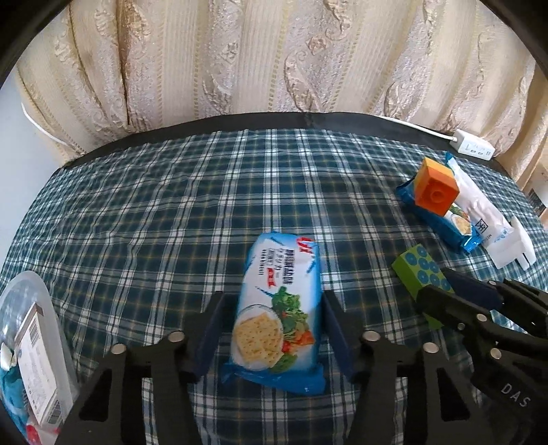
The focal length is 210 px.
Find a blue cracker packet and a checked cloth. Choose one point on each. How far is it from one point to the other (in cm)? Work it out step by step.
Blue cracker packet: at (276, 334), depth ≈ 9.4 cm
Checked cloth: at (132, 237), depth ≈ 15.4 cm
Difference across the image ≈ 13.5 cm
Depth difference = 15.4 - 9.4 = 6.0 cm
Straight-line distance = √(difference across the image² + depth difference²) = √(13.5² + 6.0²) = 14.8 cm
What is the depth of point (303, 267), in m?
0.12
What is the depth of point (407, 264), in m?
0.12
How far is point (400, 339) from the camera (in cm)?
10.6
